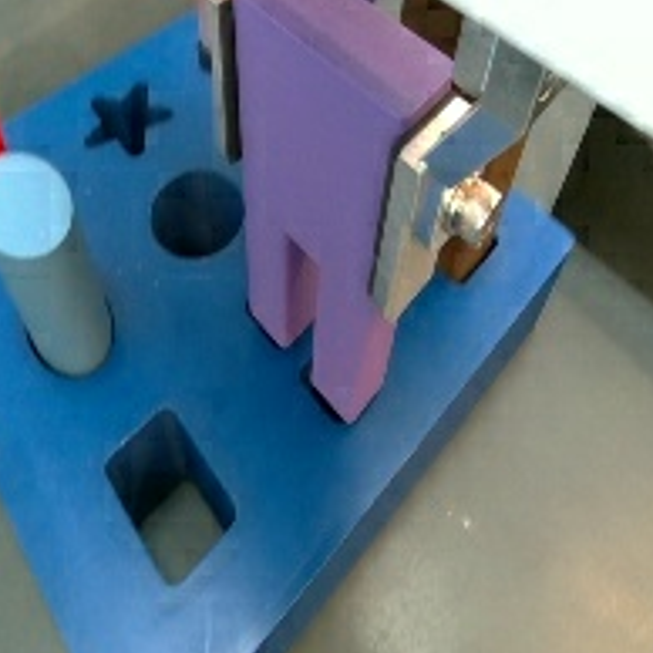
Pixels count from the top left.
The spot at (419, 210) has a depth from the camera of 11.6 centimeters.
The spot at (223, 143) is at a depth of 16.0 centimeters.
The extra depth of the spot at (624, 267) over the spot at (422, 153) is 18.5 centimeters.
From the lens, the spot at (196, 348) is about 20.2 centimeters away.
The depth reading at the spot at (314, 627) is 20.8 centimeters.
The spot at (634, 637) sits 21.6 centimeters from the camera.
